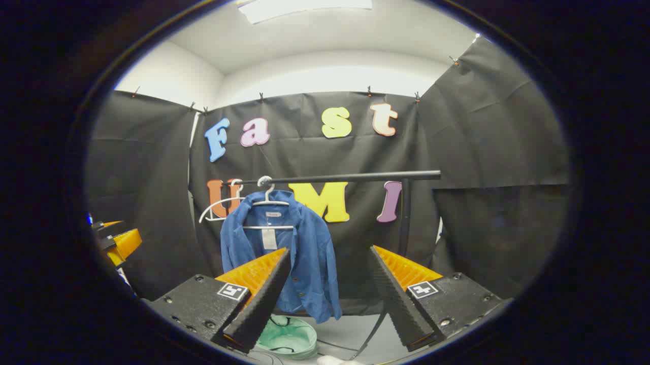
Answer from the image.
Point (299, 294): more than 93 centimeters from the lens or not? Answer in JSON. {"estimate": false}
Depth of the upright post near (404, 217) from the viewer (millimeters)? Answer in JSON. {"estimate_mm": 245}
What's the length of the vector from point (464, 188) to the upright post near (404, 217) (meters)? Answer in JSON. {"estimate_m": 0.636}
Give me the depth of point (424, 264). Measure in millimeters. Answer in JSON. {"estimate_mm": 850}
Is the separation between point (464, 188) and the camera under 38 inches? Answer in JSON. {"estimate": true}
